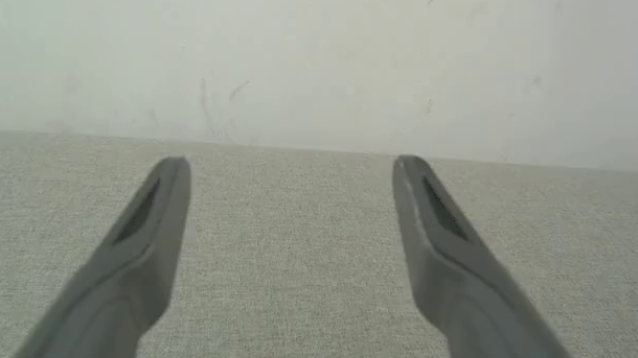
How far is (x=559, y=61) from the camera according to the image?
0.60 meters

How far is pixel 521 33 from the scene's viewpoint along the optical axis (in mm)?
572

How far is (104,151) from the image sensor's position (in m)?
0.42

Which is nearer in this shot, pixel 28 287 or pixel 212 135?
pixel 28 287

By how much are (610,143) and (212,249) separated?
576 mm

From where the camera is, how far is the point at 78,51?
52.8 cm

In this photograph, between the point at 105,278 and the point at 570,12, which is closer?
the point at 105,278

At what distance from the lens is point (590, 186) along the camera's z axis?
0.47 metres

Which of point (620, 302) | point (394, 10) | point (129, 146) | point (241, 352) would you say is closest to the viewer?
point (241, 352)

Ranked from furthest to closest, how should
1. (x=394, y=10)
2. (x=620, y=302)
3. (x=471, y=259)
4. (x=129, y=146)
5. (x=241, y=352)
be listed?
(x=394, y=10) → (x=129, y=146) → (x=620, y=302) → (x=241, y=352) → (x=471, y=259)

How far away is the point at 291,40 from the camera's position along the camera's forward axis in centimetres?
54.7

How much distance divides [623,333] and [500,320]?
28.2cm

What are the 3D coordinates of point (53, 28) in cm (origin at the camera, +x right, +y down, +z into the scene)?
(-27.5, -15.4, 51.1)

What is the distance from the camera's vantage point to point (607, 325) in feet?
1.01

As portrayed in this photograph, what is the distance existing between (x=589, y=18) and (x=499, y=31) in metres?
0.11

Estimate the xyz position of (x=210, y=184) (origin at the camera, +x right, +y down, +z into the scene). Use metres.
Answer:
(-0.080, 0.004, 0.385)

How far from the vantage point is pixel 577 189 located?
45.7 cm

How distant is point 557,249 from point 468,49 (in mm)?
289

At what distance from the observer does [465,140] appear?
2.132ft

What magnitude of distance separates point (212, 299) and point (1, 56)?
16.23 inches

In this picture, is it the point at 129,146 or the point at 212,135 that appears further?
the point at 212,135

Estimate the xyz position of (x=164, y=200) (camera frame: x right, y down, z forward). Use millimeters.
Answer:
(-28, 4, 94)

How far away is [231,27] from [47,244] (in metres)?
0.31
